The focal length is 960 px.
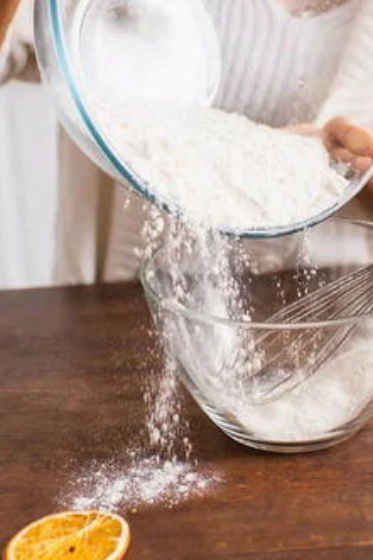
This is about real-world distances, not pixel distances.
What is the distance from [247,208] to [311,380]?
16cm

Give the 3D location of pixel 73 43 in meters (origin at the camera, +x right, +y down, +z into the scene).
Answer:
(-0.10, -0.20, 0.82)

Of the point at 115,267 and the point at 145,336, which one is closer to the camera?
the point at 145,336

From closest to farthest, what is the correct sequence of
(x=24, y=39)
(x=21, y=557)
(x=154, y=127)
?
(x=21, y=557) < (x=154, y=127) < (x=24, y=39)

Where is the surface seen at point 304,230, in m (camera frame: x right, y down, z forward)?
(0.11, -0.05, 0.89)

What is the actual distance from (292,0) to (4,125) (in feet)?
4.23

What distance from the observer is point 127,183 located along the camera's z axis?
76cm

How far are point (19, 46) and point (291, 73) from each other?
39 cm

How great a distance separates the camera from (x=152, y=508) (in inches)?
29.6

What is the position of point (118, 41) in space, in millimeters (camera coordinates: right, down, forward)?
(-61, -215, 867)

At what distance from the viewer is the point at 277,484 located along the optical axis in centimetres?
77

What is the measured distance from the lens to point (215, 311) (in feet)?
3.12

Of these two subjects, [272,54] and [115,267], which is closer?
[272,54]

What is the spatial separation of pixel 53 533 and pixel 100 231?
70cm

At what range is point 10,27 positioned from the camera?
3.74 feet

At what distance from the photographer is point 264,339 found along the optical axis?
2.65 feet

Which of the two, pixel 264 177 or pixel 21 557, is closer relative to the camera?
pixel 21 557

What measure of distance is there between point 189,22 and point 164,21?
0.03 meters

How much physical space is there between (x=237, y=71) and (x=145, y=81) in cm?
11

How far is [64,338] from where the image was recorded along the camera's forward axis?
40.1 inches

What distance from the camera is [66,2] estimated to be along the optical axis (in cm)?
81

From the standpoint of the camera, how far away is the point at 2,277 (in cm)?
232

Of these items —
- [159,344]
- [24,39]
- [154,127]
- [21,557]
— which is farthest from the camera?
[24,39]
